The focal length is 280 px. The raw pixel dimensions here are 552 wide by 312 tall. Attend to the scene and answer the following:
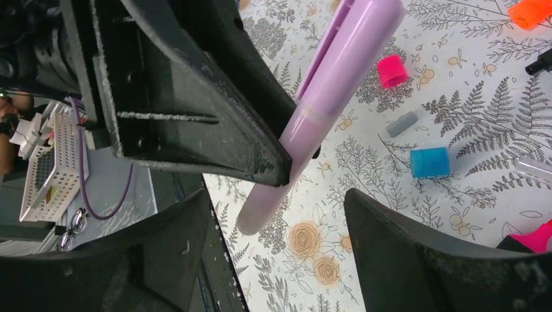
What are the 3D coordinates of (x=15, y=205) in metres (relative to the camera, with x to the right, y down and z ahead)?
(-1.916, 0.339, 2.031)

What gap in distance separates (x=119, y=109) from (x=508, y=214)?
0.911 ft

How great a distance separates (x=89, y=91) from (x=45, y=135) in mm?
1039

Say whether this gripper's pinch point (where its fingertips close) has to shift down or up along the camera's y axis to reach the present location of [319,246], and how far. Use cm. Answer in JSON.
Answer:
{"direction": "down", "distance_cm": 7.7}

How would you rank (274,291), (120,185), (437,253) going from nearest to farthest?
1. (437,253)
2. (274,291)
3. (120,185)

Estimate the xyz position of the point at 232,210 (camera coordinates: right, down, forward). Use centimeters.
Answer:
(-6.7, 7.3, 40.4)

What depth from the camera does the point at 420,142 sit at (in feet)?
0.91

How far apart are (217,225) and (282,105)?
321 millimetres

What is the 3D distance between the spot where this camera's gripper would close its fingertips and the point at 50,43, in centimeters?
15.3

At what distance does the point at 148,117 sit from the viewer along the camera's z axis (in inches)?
4.81

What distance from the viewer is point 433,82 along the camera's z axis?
0.28 m

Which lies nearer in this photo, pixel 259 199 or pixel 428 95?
pixel 259 199

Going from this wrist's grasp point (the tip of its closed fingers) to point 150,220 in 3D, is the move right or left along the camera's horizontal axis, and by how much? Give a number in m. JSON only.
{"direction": "left", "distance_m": 0.044}

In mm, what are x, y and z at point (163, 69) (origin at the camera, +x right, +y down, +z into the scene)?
(-50, -39, 121)

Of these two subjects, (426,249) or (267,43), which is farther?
(267,43)

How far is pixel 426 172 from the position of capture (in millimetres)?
254

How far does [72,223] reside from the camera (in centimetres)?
72.1

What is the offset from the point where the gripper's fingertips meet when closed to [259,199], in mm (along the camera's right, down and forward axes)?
(-8, -1, -26)

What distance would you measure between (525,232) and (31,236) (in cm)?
259.5

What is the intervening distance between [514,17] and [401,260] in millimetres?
296

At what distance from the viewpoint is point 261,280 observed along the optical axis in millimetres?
339

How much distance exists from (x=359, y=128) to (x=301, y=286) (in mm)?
188

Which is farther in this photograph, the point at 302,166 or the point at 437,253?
the point at 302,166

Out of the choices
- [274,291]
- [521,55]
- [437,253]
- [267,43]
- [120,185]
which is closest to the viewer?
[437,253]

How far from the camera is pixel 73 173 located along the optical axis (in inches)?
28.94

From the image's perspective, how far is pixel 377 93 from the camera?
0.32 metres

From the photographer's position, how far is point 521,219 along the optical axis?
21.4cm
